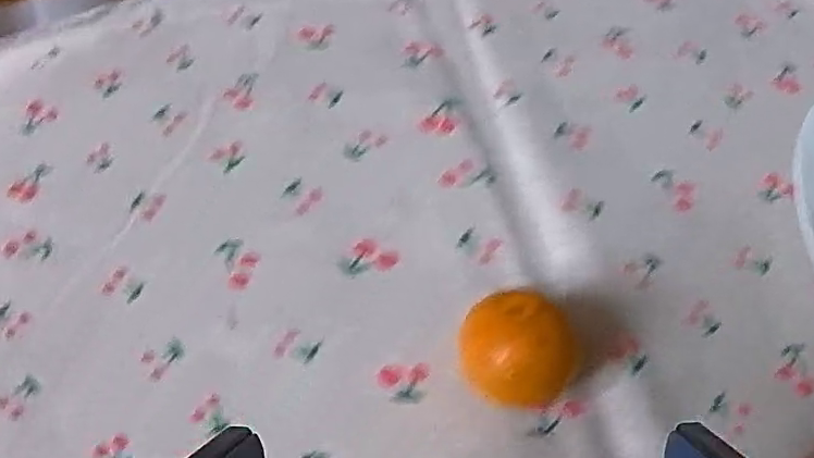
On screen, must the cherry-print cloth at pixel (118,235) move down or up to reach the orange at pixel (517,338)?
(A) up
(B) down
(B) down

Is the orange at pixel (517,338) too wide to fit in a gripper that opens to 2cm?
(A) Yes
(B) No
(A) Yes

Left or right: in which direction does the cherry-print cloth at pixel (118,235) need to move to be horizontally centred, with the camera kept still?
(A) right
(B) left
(A) right

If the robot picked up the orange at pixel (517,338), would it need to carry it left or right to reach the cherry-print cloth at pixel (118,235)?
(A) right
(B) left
(B) left

